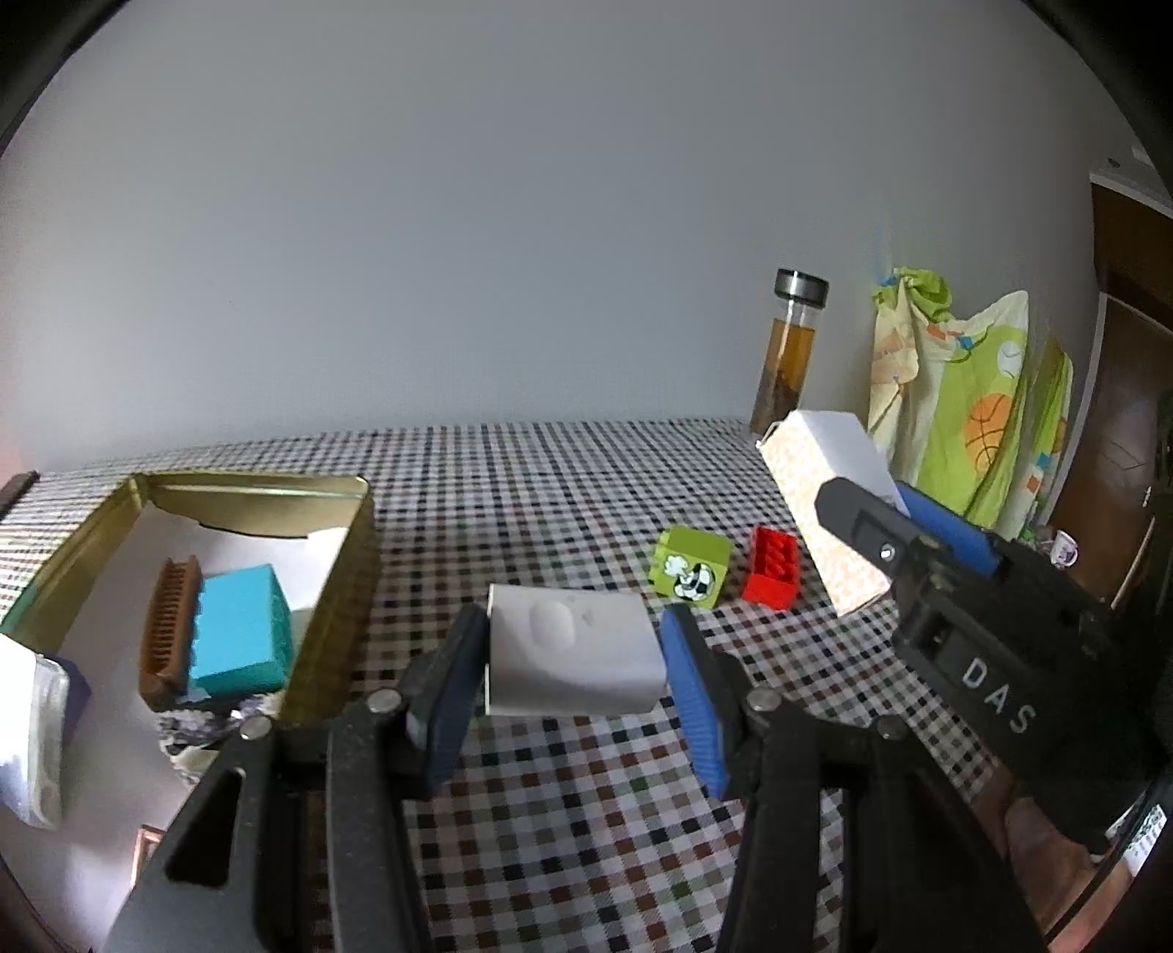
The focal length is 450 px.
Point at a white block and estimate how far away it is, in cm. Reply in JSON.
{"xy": [564, 649], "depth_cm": 11.2}
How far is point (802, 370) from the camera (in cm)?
46.4
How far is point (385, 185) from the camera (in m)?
0.319
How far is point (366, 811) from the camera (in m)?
0.048
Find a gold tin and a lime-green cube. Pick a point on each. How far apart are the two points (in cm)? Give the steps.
Gold tin: at (258, 504), depth: about 23.1 cm
Lime-green cube: at (690, 561), depth: about 24.5 cm
Difference across the image: about 26.6 cm
Depth difference = 24.5 - 23.1 = 1.4 cm
Total distance = sqrt(difference across the image^2 + depth difference^2) = sqrt(26.6^2 + 1.4^2) = 26.6 cm
